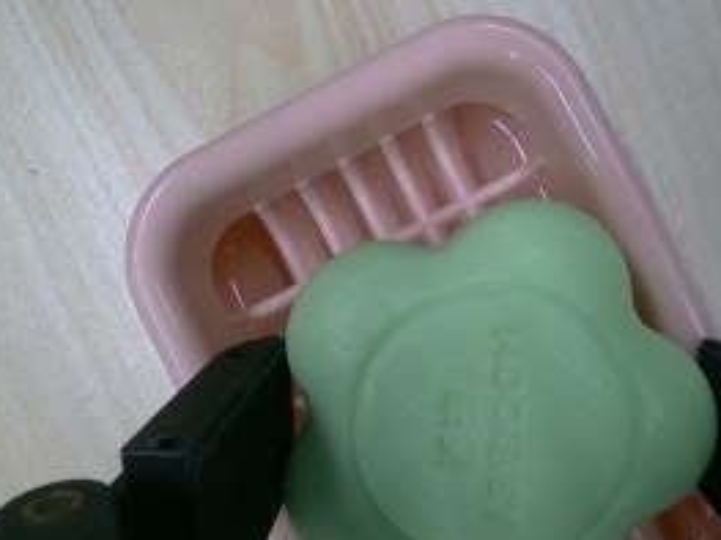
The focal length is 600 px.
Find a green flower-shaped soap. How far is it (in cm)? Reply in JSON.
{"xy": [511, 431], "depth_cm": 6.6}
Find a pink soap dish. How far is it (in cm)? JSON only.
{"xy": [459, 127], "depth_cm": 11.7}
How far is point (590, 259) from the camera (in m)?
0.069
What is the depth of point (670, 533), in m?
0.116
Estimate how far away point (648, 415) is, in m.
0.070
